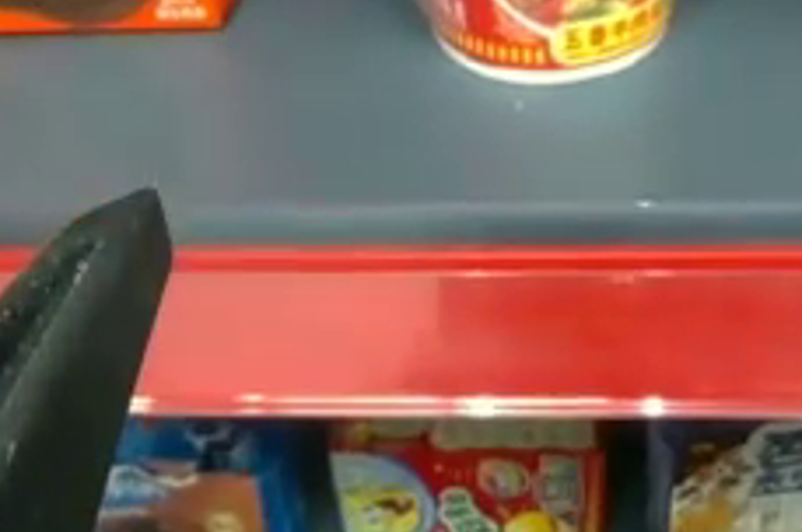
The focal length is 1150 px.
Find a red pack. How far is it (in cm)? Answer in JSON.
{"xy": [464, 484], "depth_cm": 67.0}
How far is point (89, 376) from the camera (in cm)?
10.2
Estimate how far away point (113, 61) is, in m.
0.32
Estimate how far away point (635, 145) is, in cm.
28.4
